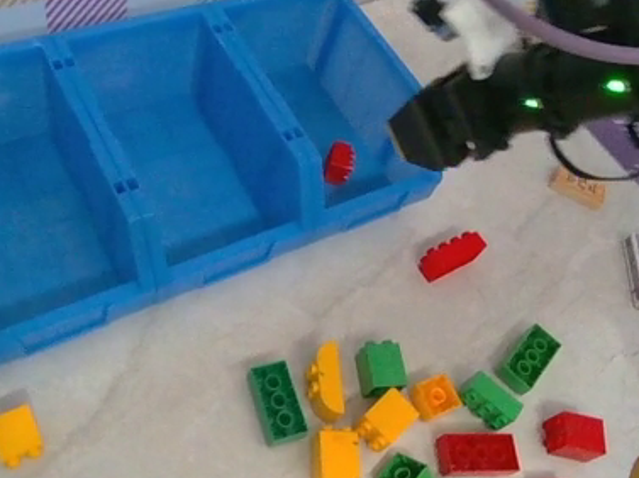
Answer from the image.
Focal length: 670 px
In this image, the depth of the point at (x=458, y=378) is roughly 62 cm.
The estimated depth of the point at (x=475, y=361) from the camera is 64 cm.
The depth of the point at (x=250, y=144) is 63 cm.
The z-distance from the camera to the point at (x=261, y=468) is 53 cm.
